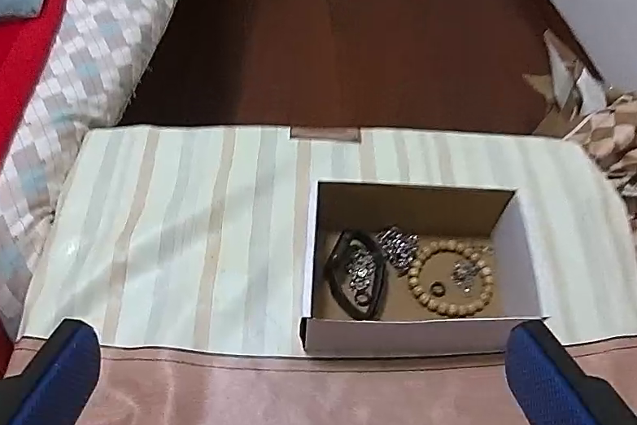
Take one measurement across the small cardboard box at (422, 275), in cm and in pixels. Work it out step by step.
Physical size ≈ 13.6 cm
Edges: (420, 356), (426, 186)
Apparent size = √((426 - 420)² + (356 - 186)²) = 170 px
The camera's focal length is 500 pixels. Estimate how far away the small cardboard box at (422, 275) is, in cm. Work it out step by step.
Depth = focal length × physical size / apparent size = 500 × 13.6 / 170 = 40.0 cm
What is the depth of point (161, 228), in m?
0.44
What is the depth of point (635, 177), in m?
0.74
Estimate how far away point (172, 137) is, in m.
0.51
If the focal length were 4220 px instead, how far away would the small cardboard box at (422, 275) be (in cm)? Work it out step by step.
Depth = focal length × physical size / apparent size = 4220 × 13.6 / 170 = 337.6 cm
